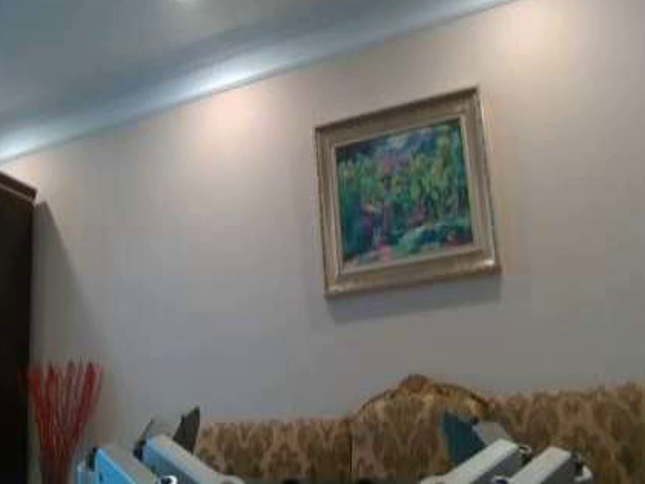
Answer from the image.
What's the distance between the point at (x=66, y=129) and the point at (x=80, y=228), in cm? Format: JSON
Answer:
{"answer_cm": 51}
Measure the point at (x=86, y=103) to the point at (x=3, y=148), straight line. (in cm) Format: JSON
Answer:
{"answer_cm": 70}
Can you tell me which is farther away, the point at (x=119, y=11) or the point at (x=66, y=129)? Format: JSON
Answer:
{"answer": "point at (x=66, y=129)"}
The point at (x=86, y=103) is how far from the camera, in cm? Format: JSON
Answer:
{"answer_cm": 297}
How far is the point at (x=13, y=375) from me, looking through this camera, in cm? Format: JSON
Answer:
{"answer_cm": 265}
